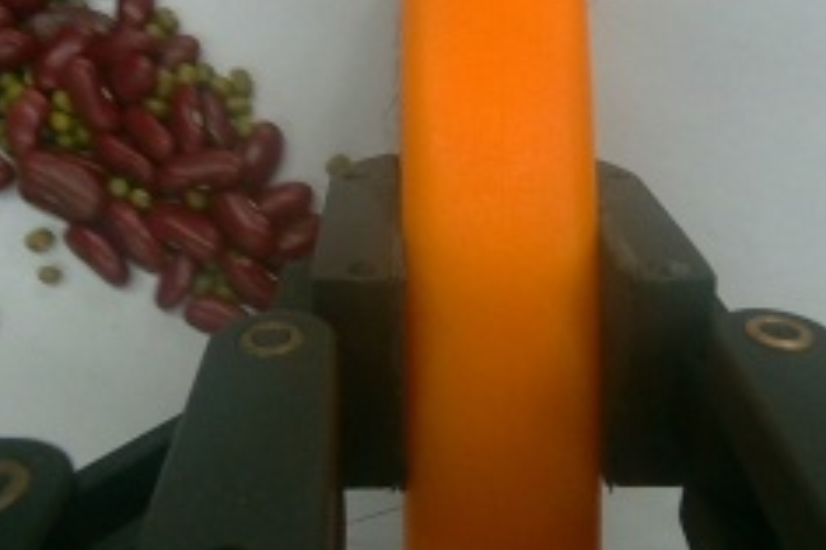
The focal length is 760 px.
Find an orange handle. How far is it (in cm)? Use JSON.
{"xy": [498, 92], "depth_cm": 7.2}
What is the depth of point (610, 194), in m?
0.092
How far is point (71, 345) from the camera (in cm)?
14.5
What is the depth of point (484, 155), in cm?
7.2
